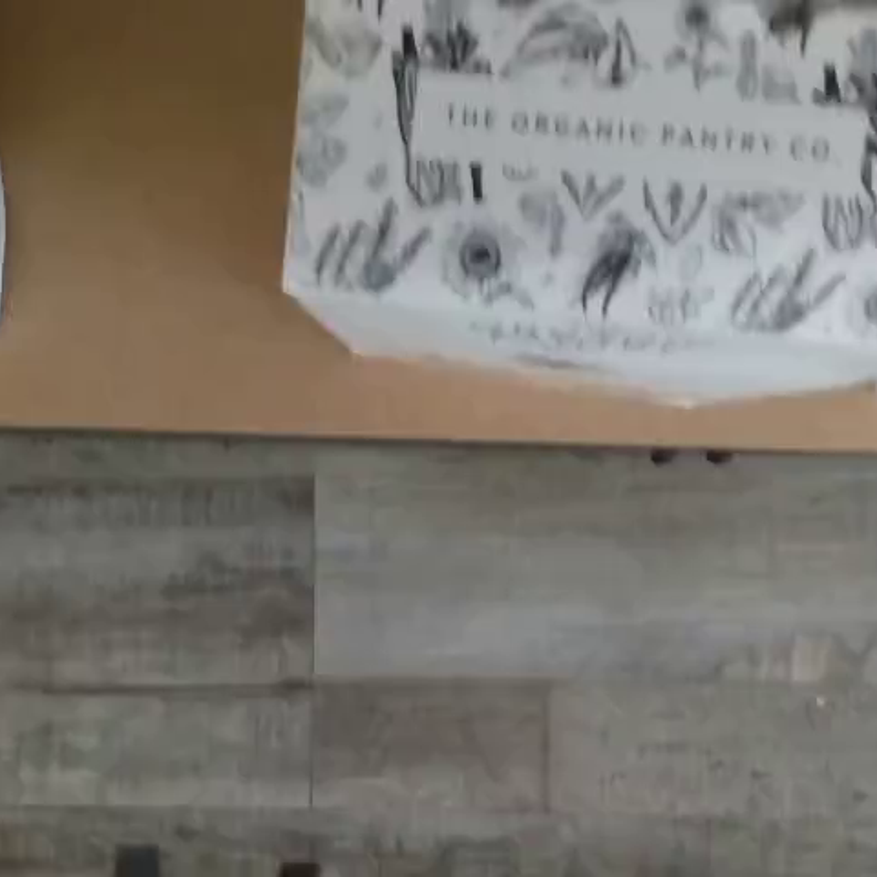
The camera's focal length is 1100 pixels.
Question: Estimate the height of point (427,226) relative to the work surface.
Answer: Its height is 0.185 metres.

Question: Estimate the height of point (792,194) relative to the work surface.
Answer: Its height is 0.189 metres.

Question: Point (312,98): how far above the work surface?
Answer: Its height is 0.185 metres.

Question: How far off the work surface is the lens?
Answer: It's 0.379 metres up.

